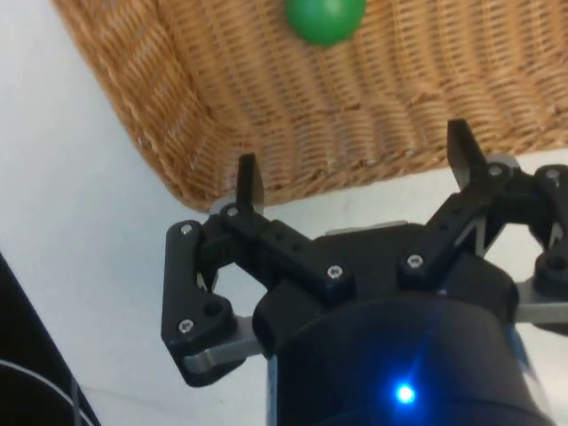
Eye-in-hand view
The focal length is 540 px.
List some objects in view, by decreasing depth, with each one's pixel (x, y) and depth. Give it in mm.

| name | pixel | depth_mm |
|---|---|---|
| brown wicker basket | [197, 86] | 348 |
| green ball | [321, 22] | 298 |

